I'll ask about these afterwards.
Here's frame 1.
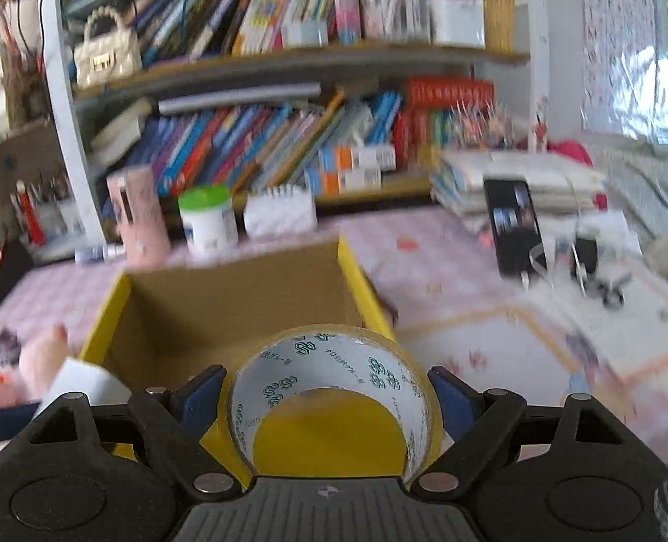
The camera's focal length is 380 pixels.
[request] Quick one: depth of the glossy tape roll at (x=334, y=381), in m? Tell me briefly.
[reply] Close to 0.151 m.
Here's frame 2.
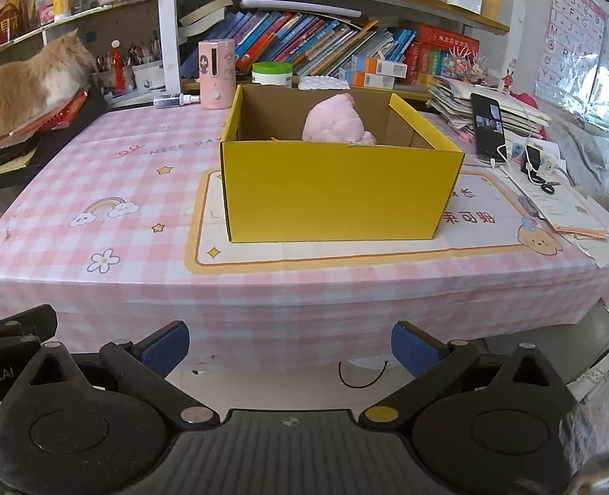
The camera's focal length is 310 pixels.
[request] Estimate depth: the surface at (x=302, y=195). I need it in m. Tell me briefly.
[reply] It's 0.299 m away.
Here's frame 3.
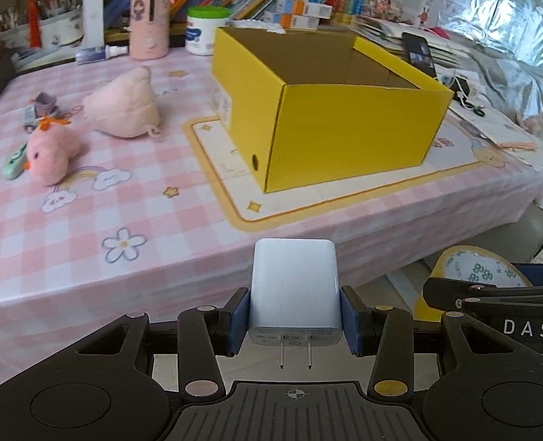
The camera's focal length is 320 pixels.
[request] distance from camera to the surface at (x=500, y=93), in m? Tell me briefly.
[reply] About 1.256 m from the camera.
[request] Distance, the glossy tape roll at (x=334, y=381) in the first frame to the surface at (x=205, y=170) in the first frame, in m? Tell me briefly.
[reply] They're about 0.670 m apart.
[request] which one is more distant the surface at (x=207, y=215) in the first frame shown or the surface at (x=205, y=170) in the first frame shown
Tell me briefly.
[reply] The surface at (x=205, y=170) in the first frame shown is farther.
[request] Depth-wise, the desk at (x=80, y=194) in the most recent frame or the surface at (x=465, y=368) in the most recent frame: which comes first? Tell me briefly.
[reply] Should be the surface at (x=465, y=368) in the most recent frame.
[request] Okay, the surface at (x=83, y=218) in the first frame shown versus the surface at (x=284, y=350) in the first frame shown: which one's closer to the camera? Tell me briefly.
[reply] The surface at (x=284, y=350) in the first frame shown sits closer.
